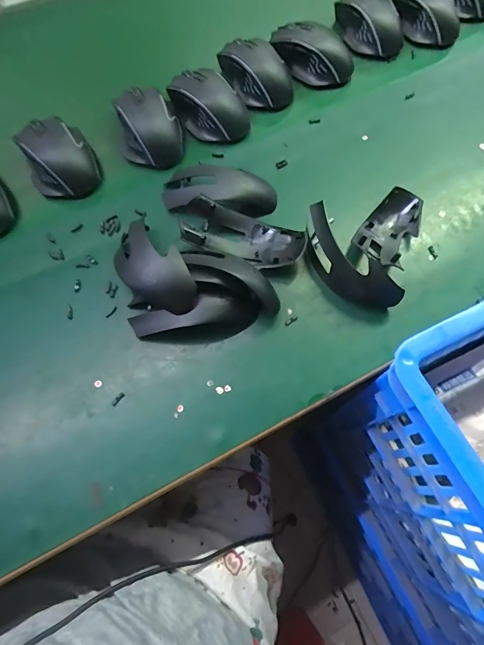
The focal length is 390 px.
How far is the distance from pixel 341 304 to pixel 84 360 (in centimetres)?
24.6

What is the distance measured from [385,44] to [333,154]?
20.2 cm

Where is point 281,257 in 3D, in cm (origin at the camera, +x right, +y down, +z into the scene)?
(3.8, -6.2, 37.3)

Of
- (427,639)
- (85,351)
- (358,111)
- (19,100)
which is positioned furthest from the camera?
(427,639)

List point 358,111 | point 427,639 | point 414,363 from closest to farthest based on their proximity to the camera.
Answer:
point 414,363
point 358,111
point 427,639

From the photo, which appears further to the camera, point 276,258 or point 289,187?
point 289,187

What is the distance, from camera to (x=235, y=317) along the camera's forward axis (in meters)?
0.35

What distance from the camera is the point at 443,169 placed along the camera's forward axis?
43.8cm

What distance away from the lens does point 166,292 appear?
0.34 m

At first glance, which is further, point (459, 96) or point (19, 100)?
point (459, 96)

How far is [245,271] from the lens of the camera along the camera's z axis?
347 millimetres

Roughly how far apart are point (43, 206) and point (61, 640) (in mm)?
412

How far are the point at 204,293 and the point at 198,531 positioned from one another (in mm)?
295

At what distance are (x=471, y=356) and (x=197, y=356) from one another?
0.31 metres

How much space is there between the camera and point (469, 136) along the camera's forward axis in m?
0.45

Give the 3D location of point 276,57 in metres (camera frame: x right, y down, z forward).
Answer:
(0.042, -0.327, 0.478)

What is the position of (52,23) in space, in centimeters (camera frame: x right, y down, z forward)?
(-18.8, -29.7, 38.6)

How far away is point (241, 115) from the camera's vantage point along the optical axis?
0.45 meters

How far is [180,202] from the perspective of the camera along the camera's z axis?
39.8 cm

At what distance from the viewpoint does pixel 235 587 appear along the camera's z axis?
1.414 feet

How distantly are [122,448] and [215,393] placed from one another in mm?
89

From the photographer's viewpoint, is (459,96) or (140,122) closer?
(140,122)

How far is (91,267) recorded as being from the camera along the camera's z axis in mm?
385
